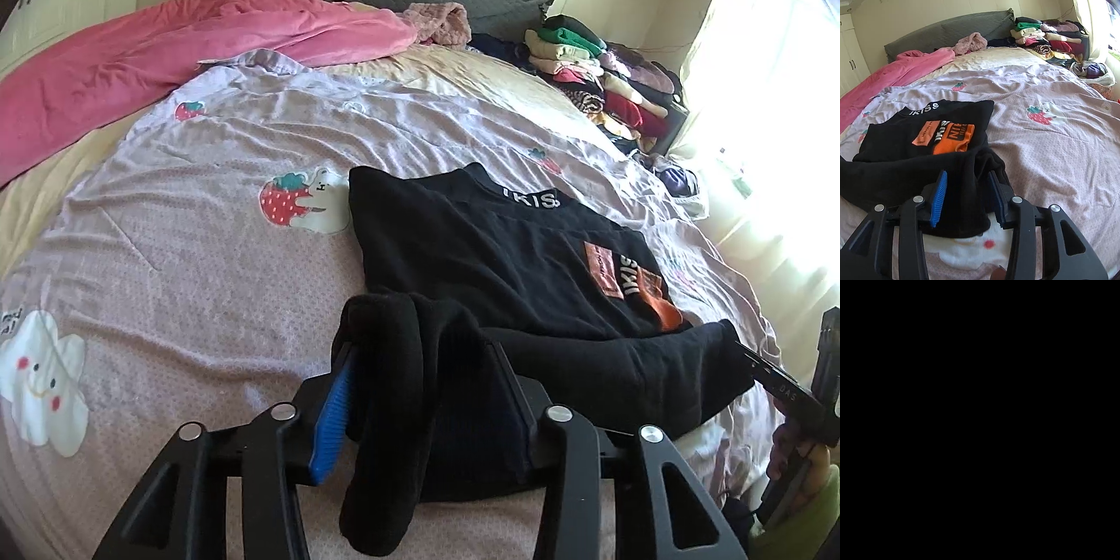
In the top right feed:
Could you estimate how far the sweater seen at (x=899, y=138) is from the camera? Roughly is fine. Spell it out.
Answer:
Two hundred sixty-three millimetres
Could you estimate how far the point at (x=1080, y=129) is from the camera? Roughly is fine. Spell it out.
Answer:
Two hundred thirteen millimetres
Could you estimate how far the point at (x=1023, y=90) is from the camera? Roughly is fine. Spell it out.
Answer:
Three hundred forty millimetres
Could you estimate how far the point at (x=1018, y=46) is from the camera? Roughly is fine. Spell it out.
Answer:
One thousand two hundred seventy-seven millimetres
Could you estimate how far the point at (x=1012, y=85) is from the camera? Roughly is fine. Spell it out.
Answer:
Three hundred seventy millimetres
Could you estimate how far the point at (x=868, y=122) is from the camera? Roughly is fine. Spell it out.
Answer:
Four hundred nine millimetres
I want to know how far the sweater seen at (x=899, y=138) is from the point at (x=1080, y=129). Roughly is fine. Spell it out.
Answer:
Three hundred ninety-five millimetres
